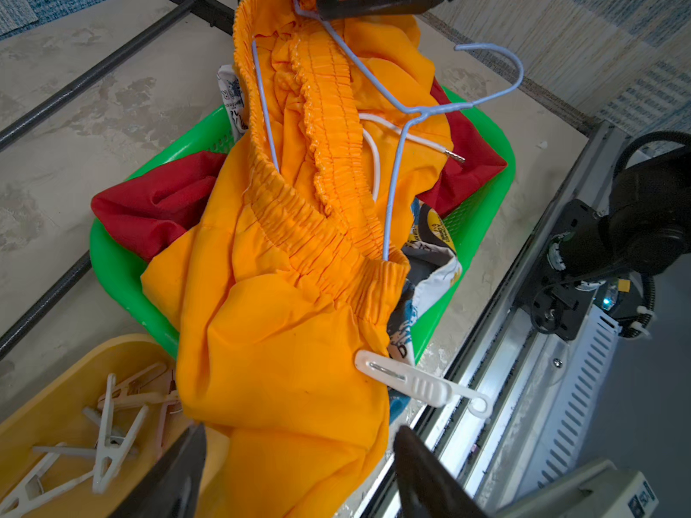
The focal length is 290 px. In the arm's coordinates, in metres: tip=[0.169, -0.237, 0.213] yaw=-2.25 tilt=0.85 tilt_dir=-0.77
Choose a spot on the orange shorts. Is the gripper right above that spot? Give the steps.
Orange shorts: pixel (282, 314)
Where the gripper would land: (290, 398)
Error right in the picture ≈ -0.005 m
Error up in the picture ≈ 0.044 m
Picture right, in the arm's axes = (cos(yaw), sin(yaw)) = (cos(-2.25), sin(-2.25)) = (-0.628, -0.778)
Picture up, in the arm's axes = (-sin(yaw), cos(yaw)) = (0.778, -0.628)
Move = error right × picture right + error up × picture up = -0.005 × (-0.628, -0.778) + 0.044 × (0.778, -0.628) = (0.037, -0.024) m
Target = tip + move = (0.169, -0.237) + (0.037, -0.024) = (0.206, -0.261) m
Length of the move = √(0.037² + (-0.024)²) = 0.044 m
Lined up (within 0.02 m)? 0.044 ≥ 0.02, so no
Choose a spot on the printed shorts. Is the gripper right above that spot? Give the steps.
Printed shorts: pixel (431, 277)
Where the gripper would land: (290, 398)
Error right in the picture ≈ 0.101 m
Error up in the picture ≈ 0.071 m
Picture right, in the arm's axes = (cos(yaw), sin(yaw)) = (cos(-2.25), sin(-2.25)) = (-0.628, -0.778)
Picture up, in the arm's axes = (-sin(yaw), cos(yaw)) = (0.778, -0.628)
Move = error right × picture right + error up × picture up = 0.101 × (-0.628, -0.778) + 0.071 × (0.778, -0.628) = (-0.008, -0.123) m
Target = tip + move = (0.169, -0.237) + (-0.008, -0.123) = (0.161, -0.360) m
Length of the move = √((-0.008)² + (-0.123)²) = 0.123 m
Lined up (within 0.02 m)? 0.123 ≥ 0.02, so no
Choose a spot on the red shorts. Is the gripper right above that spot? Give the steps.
Red shorts: pixel (153, 206)
Where the gripper would land: (290, 398)
Error right in the picture ≈ -0.100 m
Error up in the picture ≈ 0.119 m
Picture right, in the arm's axes = (cos(yaw), sin(yaw)) = (cos(-2.25), sin(-2.25)) = (-0.628, -0.778)
Picture up, in the arm's axes = (-sin(yaw), cos(yaw)) = (0.778, -0.628)
Move = error right × picture right + error up × picture up = -0.100 × (-0.628, -0.778) + 0.119 × (0.778, -0.628) = (0.155, 0.003) m
Target = tip + move = (0.169, -0.237) + (0.155, 0.003) = (0.324, -0.234) m
Length of the move = √(0.155² + 0.003²) = 0.155 m
Lined up (within 0.02 m)? 0.155 ≥ 0.02, so no
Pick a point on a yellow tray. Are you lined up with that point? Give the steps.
Yellow tray: pixel (49, 404)
Where the gripper would land: (290, 398)
Error right in the picture ≈ -0.172 m
Error up in the picture ≈ -0.008 m
Picture right, in the arm's axes = (cos(yaw), sin(yaw)) = (cos(-2.25), sin(-2.25)) = (-0.628, -0.778)
Picture up, in the arm's axes = (-sin(yaw), cos(yaw)) = (0.778, -0.628)
Move = error right × picture right + error up × picture up = -0.172 × (-0.628, -0.778) + (-0.008) × (0.778, -0.628) = (0.102, 0.139) m
Target = tip + move = (0.169, -0.237) + (0.102, 0.139) = (0.271, -0.098) m
Length of the move = √(0.102² + 0.139²) = 0.172 m
Lined up (within 0.02 m)? 0.172 ≥ 0.02, so no
